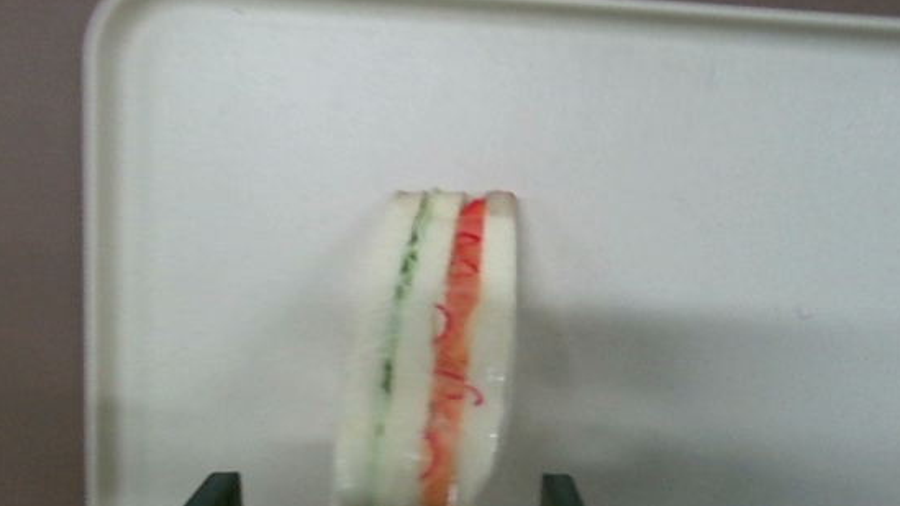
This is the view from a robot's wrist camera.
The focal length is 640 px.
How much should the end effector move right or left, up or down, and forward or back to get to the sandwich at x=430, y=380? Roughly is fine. Right by 1 centimetre, up by 2 centimetres, forward by 3 centimetres.
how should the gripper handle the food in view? grip it gently from both sides, since squeezing hard could squash it.
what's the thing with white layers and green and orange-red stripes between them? it looks like a sandwich wedge with green and orange-red fillings.
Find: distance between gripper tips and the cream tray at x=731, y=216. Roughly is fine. 16 centimetres.
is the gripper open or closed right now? it's open, with its two dark fingertips spread well apart.
